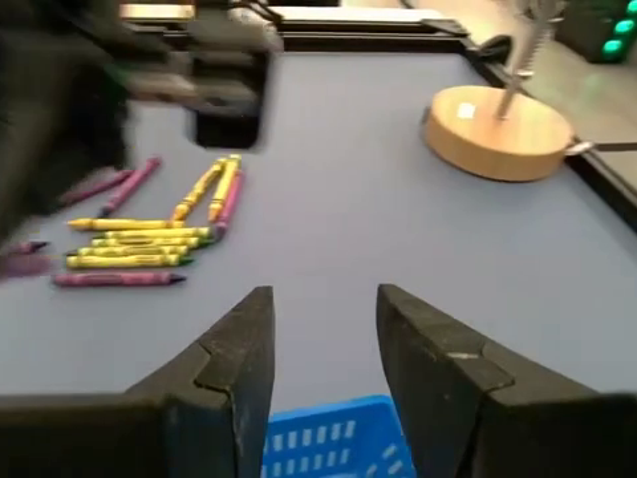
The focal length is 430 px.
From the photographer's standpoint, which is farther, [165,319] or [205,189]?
[205,189]

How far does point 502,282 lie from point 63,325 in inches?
12.31

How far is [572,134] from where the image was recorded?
474mm

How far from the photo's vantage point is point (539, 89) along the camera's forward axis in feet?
8.372

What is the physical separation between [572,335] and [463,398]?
0.960 feet

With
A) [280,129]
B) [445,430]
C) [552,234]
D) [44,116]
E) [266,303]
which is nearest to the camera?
[445,430]

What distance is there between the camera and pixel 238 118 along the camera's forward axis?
0.182 meters

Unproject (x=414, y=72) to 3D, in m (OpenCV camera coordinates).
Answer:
(0.129, -0.226, 0.598)

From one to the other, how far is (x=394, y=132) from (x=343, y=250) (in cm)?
19.6

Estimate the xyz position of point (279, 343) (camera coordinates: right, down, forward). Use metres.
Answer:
(-0.026, 0.067, 0.277)

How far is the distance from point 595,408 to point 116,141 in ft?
0.524

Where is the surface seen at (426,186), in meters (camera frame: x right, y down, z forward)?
(0.100, -0.049, 0.415)

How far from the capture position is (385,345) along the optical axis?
0.098 metres

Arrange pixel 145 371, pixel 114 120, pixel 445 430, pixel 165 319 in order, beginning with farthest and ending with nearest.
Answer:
1. pixel 165 319
2. pixel 145 371
3. pixel 114 120
4. pixel 445 430

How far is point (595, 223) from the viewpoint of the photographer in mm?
402

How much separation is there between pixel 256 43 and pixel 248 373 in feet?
0.378

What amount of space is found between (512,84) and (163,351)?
1.290 ft

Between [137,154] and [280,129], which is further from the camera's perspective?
[280,129]

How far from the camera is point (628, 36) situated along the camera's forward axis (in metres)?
2.884

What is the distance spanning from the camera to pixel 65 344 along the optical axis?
0.841ft

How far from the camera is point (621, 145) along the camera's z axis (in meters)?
2.184

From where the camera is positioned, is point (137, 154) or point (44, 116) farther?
point (137, 154)

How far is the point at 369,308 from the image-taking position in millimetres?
306
